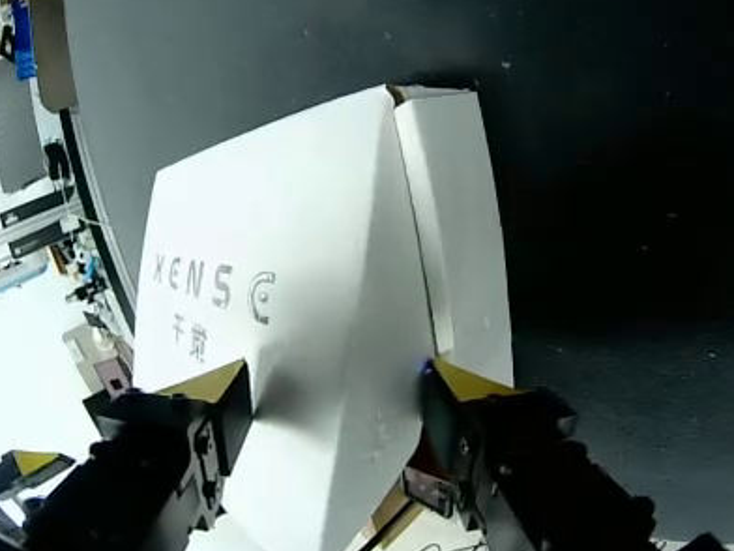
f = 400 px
[request] What distance separates the top panel seen at 281,321 from the camera?
[reply] 11.5 cm.
[request] What distance separates pixel 229,79 from the camera?
[reply] 19.4 cm.
[request] What distance separates pixel 304,233 from the camera?
[reply] 11.0 cm.
[request] What distance separates pixel 160,205 from the camera?
[reply] 18.8 cm.
[request] What distance separates pixel 549,134 from the camera?
[reply] 10.2 cm.
[request] What distance separates pixel 336,387 from the camera?
[reply] 10.1 cm.
[request] Pixel 343,150: less than 20 cm from camera? Return a boolean.
[reply] True
